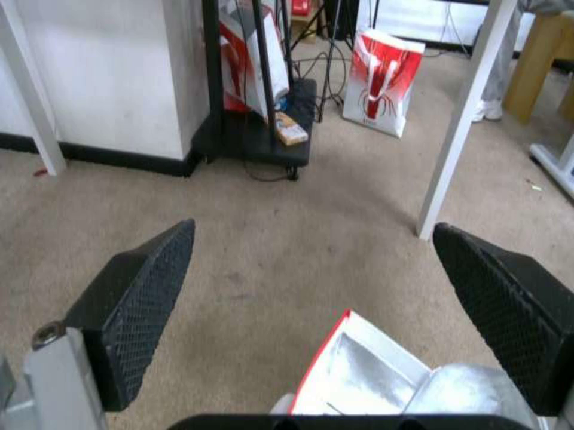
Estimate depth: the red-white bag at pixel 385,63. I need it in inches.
47.9 in
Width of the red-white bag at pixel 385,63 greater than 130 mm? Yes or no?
Yes
